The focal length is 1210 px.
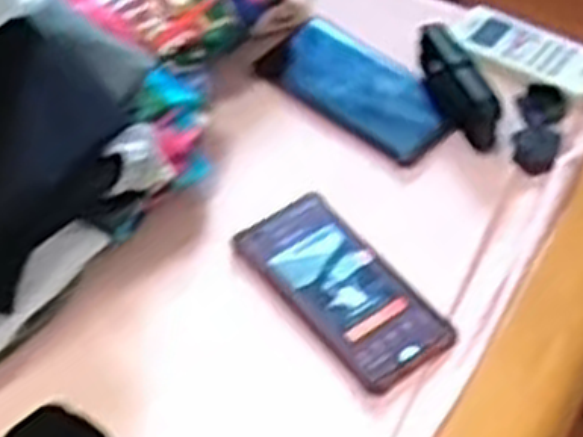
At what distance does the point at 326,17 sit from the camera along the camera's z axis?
1021 mm

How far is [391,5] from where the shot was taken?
1031mm

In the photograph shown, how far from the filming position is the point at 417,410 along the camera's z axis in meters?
0.776

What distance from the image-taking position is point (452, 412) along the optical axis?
0.779 meters

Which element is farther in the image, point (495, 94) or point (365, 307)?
point (495, 94)

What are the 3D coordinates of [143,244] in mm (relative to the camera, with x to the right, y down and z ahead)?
(-105, 18, 878)

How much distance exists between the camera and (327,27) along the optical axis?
3.315 ft

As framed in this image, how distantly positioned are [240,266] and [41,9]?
218mm

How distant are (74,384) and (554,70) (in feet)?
1.454

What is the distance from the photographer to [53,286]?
820 mm

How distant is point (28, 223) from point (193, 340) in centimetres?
13.6

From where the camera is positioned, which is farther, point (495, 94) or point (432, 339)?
point (495, 94)

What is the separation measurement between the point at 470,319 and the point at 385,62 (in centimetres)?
25.3

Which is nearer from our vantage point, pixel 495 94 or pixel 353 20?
pixel 495 94

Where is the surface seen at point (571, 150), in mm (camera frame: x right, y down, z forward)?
(211, -52, 901)

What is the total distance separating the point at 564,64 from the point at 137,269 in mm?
373

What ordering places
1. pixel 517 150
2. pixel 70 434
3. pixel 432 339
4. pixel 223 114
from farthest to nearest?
pixel 223 114 → pixel 517 150 → pixel 432 339 → pixel 70 434

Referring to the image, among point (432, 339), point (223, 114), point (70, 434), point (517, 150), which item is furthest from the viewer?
point (223, 114)

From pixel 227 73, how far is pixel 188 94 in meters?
0.118

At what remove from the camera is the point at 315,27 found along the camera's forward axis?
101.6 cm

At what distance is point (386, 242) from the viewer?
88.2cm

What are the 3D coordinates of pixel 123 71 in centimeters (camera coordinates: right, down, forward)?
(-11.3, -9.9, 83.6)

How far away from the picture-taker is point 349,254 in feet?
2.801
